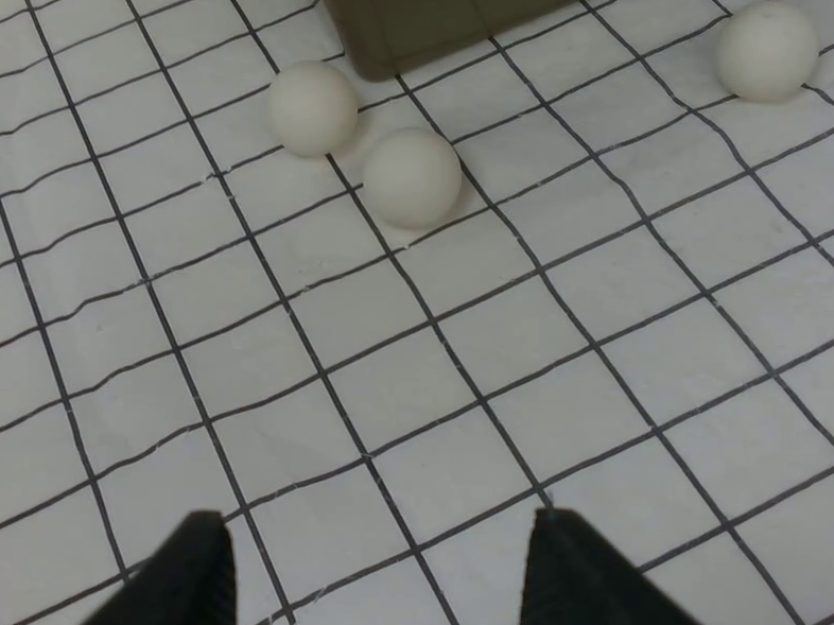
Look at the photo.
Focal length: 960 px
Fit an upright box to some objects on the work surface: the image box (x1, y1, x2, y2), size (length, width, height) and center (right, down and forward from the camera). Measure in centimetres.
1. white ball: [363, 128, 463, 230], [3.9, 3.0, 3.2], [-0.2, -5.2, 39.6] cm
2. white ball: [716, 1, 820, 103], [3.7, 3.0, 2.7], [14.7, -10.8, 42.1] cm
3. white ball: [267, 62, 358, 157], [3.8, 2.7, 3.2], [-4.6, -8.7, 42.2] cm

